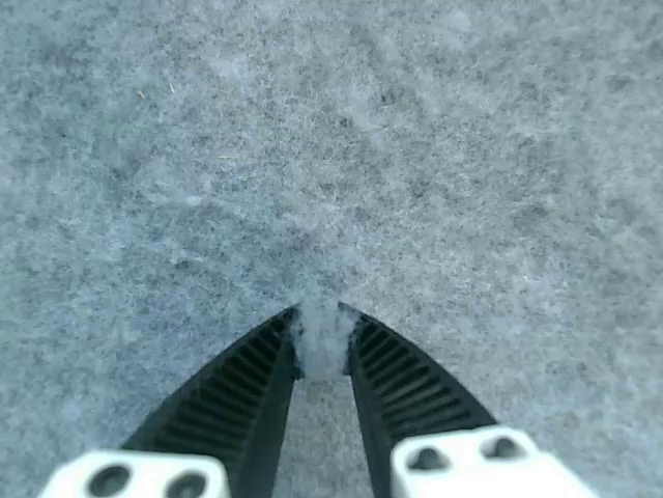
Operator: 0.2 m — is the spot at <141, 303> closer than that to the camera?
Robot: Yep
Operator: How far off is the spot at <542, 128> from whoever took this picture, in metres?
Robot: 0.130 m
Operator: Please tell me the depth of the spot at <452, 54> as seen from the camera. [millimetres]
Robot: 132 mm
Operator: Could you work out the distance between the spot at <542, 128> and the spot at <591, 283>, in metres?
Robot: 0.045 m
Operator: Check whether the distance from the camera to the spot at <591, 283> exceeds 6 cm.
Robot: Yep
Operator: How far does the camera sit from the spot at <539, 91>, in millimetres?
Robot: 130 mm
